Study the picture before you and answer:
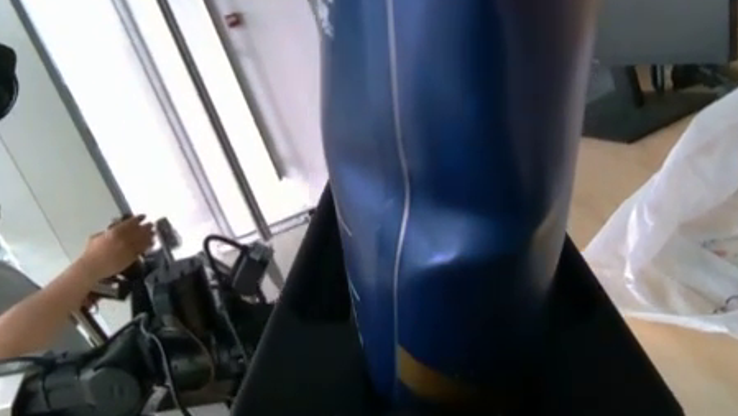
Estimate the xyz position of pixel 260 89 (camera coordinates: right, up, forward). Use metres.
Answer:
(-0.668, 0.725, 3.284)

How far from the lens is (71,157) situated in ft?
9.063

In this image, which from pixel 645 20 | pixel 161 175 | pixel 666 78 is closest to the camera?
pixel 645 20

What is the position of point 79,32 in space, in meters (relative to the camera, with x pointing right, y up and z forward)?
(-1.565, 0.952, 2.891)

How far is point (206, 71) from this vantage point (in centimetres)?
316.7

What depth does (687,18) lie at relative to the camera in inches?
27.93

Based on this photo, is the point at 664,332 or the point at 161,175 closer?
the point at 664,332

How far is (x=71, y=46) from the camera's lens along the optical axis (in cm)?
289.7

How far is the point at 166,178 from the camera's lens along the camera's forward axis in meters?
3.167

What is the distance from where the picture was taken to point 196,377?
559mm

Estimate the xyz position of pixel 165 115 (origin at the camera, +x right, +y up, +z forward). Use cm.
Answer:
(-118.2, 53.3, 311.9)

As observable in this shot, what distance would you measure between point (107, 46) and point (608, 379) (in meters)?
3.376

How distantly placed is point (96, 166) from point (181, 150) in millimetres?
497

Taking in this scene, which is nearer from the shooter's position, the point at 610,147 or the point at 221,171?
the point at 610,147

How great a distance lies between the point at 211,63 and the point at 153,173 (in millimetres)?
724

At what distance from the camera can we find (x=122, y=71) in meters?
3.011

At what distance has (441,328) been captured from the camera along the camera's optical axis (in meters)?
0.062

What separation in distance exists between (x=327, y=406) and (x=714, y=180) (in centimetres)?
58.7

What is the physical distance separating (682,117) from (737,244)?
0.398 meters

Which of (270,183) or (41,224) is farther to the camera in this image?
(270,183)

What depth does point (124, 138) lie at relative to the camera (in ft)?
10.080

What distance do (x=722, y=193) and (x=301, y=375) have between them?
59.3 cm

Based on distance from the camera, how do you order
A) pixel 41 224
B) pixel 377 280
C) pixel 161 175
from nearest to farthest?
pixel 377 280 → pixel 41 224 → pixel 161 175
